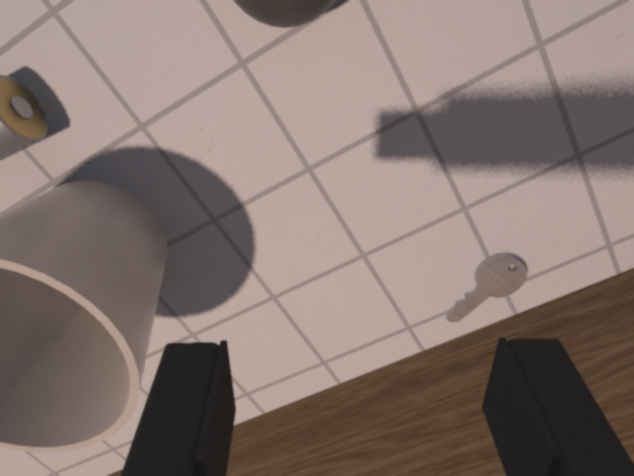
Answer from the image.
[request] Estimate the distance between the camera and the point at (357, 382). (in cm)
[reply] Approximately 72.7 centimeters.
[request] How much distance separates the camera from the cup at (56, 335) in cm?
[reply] The depth is 21.7 centimeters.
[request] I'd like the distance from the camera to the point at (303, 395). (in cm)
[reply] 27.7 centimeters or so.
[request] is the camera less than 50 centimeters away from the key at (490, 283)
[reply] yes
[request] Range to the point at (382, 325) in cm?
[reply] 25.0 centimeters or so.
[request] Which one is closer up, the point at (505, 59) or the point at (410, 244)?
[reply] The point at (505, 59).
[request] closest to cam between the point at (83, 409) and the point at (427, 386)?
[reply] That would be the point at (83, 409).
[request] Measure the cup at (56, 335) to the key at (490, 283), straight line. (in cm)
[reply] I'd say 19.3 centimeters.
